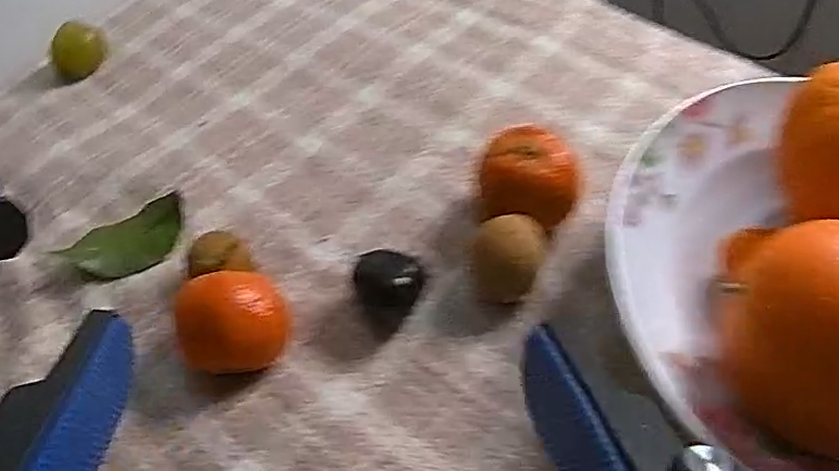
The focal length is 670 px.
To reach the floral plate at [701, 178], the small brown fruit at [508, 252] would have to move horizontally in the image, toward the right.
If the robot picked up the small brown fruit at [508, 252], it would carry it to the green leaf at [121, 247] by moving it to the left in the frame.
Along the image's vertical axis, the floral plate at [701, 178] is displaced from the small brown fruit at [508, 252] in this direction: up.
